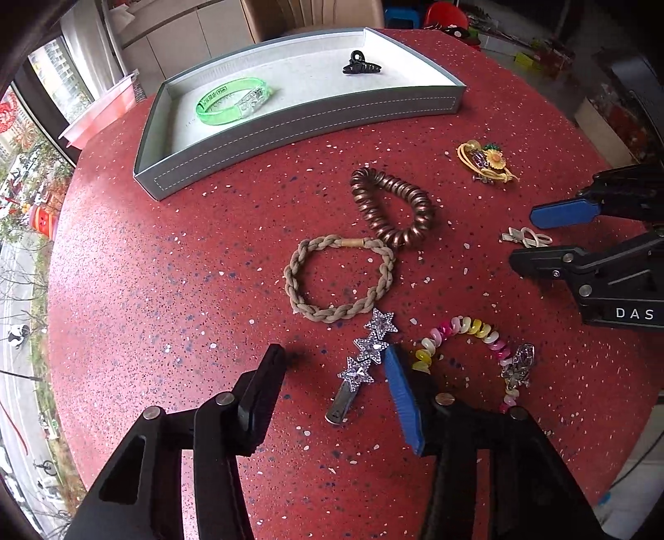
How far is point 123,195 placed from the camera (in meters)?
0.17

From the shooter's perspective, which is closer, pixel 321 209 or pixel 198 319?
pixel 198 319

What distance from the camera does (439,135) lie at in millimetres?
181

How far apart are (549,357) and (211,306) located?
0.719 feet

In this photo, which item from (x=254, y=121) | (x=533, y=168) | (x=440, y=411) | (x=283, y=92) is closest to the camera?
(x=440, y=411)

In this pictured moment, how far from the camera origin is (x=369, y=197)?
14.1 cm

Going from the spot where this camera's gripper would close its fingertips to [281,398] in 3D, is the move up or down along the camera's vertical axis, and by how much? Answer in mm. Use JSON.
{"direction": "down", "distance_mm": 24}

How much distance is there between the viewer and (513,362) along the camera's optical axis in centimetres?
11.3

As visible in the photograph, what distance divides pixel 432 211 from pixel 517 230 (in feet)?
0.23

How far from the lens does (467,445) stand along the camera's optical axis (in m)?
0.05

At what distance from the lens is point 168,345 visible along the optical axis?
130mm

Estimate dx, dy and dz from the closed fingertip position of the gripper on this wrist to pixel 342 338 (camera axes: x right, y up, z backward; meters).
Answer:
(0.004, 0.007, 0.000)

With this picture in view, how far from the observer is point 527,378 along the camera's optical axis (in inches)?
4.23

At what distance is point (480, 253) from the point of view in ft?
0.47

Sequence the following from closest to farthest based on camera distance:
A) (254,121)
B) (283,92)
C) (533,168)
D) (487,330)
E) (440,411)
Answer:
1. (440,411)
2. (487,330)
3. (254,121)
4. (533,168)
5. (283,92)

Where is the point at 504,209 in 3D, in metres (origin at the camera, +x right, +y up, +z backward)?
(0.127, 0.056, -0.156)

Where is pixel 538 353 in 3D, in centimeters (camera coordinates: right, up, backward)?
(13.2, -4.5, -12.2)

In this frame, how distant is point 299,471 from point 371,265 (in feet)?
0.40

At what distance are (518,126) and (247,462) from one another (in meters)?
0.39

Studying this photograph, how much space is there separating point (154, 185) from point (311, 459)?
0.21 m

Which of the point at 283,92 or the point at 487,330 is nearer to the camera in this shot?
the point at 487,330

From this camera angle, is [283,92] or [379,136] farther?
[283,92]

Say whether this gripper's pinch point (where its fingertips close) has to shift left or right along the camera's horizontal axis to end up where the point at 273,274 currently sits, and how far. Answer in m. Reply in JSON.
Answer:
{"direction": "left", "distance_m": 0.035}

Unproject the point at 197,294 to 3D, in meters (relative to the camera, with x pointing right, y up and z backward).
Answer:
(-0.084, -0.006, -0.140)

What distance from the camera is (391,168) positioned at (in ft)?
0.55

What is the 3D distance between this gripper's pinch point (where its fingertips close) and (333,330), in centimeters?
1.1

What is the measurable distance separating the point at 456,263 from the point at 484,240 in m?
0.03
